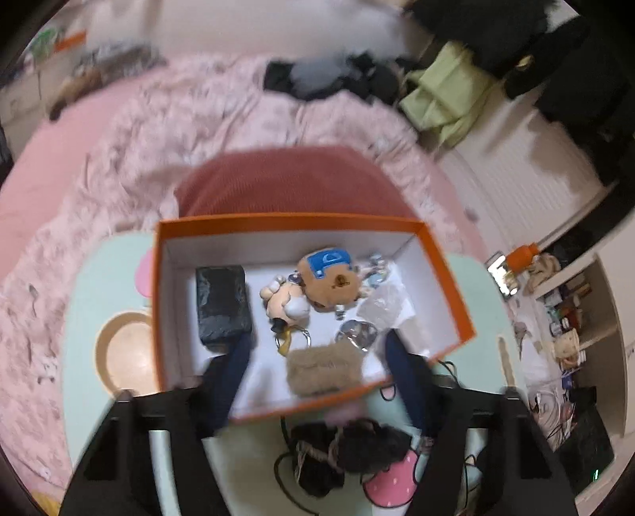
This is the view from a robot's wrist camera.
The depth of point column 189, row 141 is 43 cm.
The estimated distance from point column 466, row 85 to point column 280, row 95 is 75 cm.
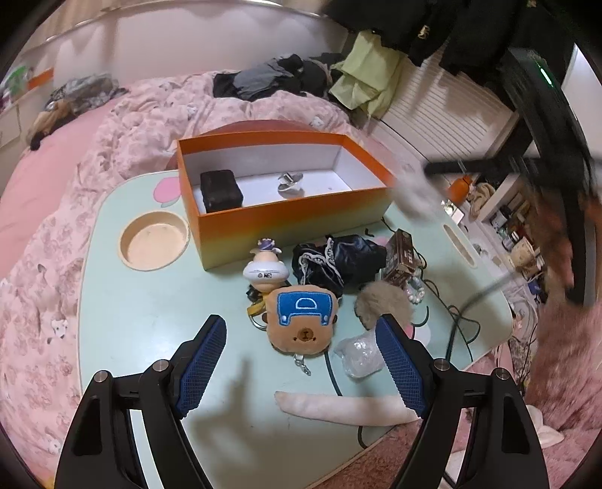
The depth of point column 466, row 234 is 74 cm.
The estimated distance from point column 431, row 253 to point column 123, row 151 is 66 cm.
